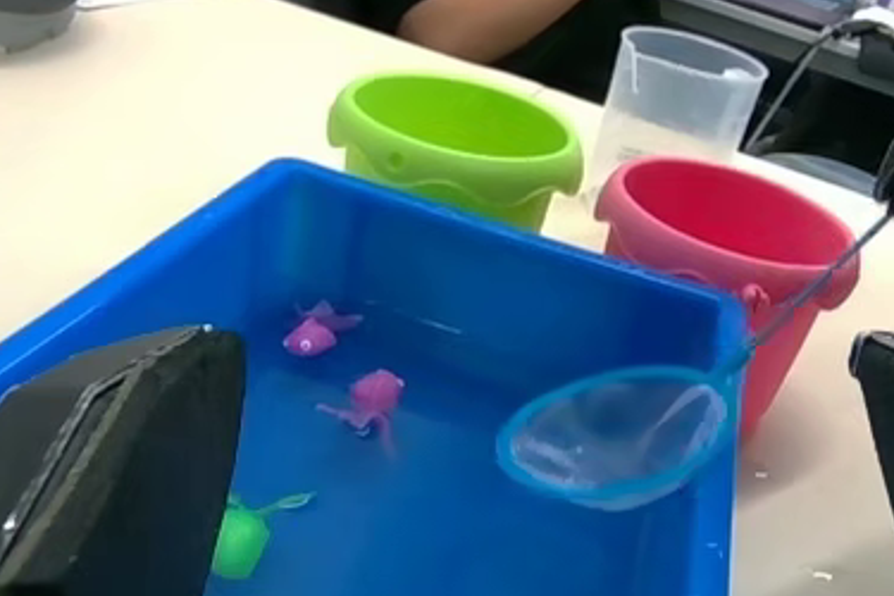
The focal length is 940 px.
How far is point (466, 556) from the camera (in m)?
0.300
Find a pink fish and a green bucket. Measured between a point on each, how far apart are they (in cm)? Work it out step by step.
Pink fish: at (375, 392), depth ~ 36.0 cm
Green bucket: at (470, 170), depth ~ 39.4 cm
Gap across the image ~ 9.6 cm
Depth gap = 39.4 - 36.0 = 3.4 cm
Straight-line distance = sqrt(gap across the image**2 + depth gap**2) = sqrt(9.6**2 + 3.4**2) = 10.2 cm
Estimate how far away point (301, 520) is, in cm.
30.1
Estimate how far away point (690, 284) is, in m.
0.358
